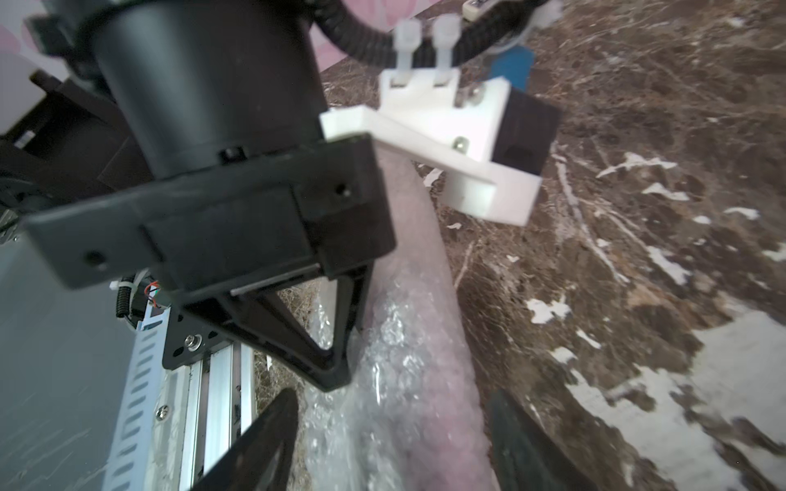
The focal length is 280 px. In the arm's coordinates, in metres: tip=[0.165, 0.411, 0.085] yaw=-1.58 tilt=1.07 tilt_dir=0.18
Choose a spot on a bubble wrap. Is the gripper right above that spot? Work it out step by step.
Bubble wrap: at (408, 373)
Going straight down, the gripper lands at: (405, 407)
Offset right in the image ≈ 0.002 m
Offset up in the image ≈ 0.012 m
Image right, in the arm's axes = (cos(yaw), sin(yaw)) = (cos(-1.58), sin(-1.58)) = (-0.009, -1.000)
Image up, in the arm's axes = (-sin(yaw), cos(yaw)) = (1.000, -0.009)
Move = offset right × image right + offset up × image up = 0.002 × (-0.009, -1.000) + 0.012 × (1.000, -0.009) = (0.012, -0.002) m
Target = tip + move = (0.165, 0.411) + (0.012, -0.002) = (0.177, 0.409) m
Distance to move = √(0.012² + (-0.002)²) = 0.012 m
Lined up (within 0.02 m)? 0.012 < 0.02, so yes
